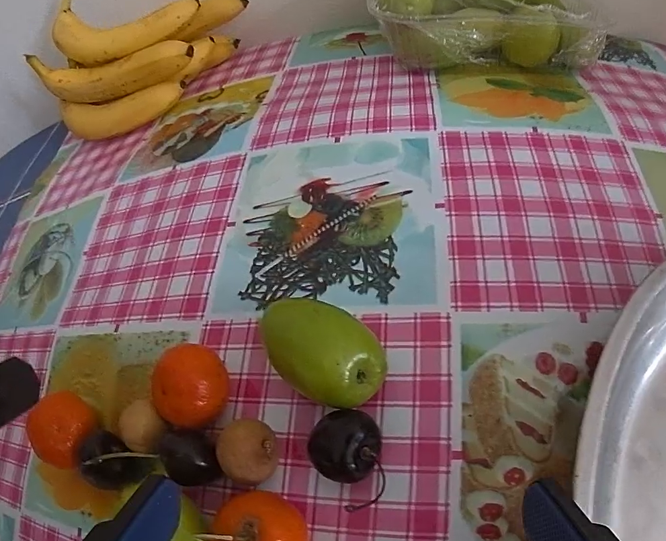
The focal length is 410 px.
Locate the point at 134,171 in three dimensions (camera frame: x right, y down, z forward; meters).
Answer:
(-0.161, -0.089, 0.308)

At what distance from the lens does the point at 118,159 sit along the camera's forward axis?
13.10 inches

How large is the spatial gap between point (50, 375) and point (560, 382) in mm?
290

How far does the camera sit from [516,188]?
0.21 meters

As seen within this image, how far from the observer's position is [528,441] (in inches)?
5.46

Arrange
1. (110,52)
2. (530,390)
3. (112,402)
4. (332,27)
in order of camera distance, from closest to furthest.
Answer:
(530,390)
(112,402)
(110,52)
(332,27)

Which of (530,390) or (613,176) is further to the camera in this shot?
(613,176)

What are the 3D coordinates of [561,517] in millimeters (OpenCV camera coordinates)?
(52, 53, 70)

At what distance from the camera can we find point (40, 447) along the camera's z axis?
0.511ft

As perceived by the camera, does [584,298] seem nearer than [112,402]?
Yes

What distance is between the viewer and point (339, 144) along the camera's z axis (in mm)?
255

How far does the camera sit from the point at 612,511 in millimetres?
111

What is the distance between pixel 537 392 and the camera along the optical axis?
0.15 meters

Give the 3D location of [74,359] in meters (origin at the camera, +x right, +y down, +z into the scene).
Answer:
(-0.162, 0.047, 0.218)

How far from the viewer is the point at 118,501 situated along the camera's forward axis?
0.532ft

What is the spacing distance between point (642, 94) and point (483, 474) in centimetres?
31.4

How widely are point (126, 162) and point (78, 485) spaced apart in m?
0.26

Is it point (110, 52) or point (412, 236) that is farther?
point (110, 52)

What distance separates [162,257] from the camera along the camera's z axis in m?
0.24

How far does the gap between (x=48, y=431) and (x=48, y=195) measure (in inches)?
11.52

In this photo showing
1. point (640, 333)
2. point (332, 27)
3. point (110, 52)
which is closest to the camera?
point (640, 333)

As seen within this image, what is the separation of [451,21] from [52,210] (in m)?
0.37

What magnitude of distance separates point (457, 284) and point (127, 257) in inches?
8.16
